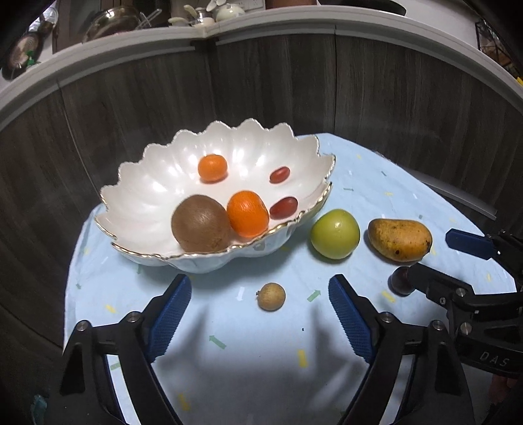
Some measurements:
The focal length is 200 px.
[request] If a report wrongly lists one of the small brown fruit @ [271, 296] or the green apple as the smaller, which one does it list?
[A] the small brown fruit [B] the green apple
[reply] B
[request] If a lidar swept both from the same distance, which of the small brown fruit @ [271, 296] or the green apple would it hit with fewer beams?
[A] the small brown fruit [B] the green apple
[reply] A
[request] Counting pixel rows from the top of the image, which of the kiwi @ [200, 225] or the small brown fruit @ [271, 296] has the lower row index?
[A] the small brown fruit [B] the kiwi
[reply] B
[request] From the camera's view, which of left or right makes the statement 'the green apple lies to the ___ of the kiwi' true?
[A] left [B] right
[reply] B
